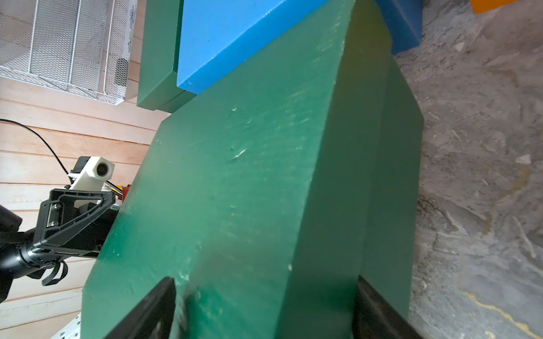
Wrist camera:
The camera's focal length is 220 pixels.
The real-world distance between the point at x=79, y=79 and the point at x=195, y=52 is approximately 51.2 cm.
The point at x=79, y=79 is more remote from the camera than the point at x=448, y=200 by 37.5 cm.
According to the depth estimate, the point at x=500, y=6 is 15.6 cm from the camera.
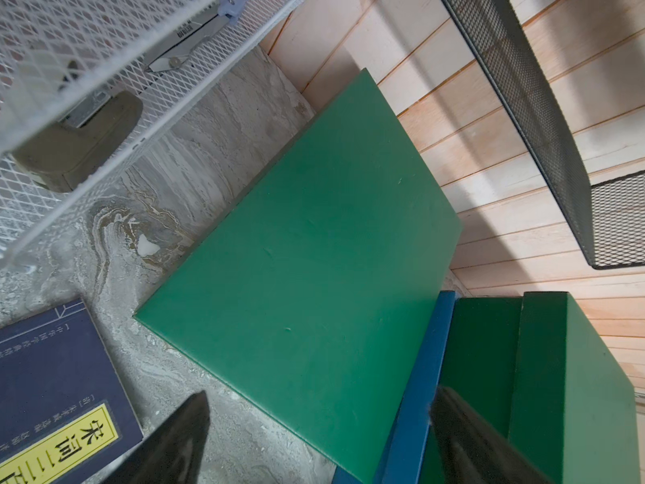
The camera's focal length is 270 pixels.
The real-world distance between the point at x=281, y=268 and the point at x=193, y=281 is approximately 6.7 cm.
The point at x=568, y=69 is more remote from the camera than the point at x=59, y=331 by 5.6 cm.
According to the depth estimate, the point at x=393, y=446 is 28.1 cm from the camera.
